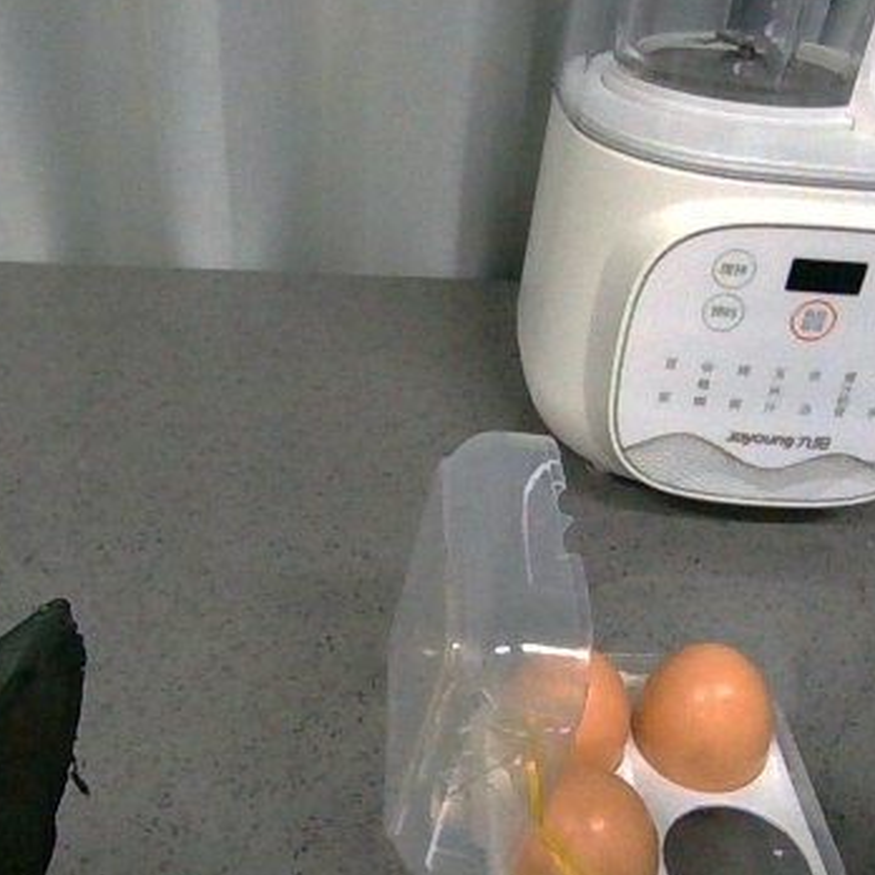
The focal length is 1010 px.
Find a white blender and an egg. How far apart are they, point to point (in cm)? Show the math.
White blender: pixel (818, 3), depth ≈ 47.1 cm
Egg: pixel (700, 725), depth ≈ 31.1 cm
Gap across the image ≈ 31.1 cm
Depth gap = 47.1 − 31.1 = 16.0 cm
Total distance = √(gap across the image² + depth gap²) = √(31.1² + 16.0²) = 35.0 cm
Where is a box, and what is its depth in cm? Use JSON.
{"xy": [494, 589], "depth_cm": 22.7}
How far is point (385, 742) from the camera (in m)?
0.36
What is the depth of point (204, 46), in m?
0.61
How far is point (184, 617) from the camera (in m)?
0.41
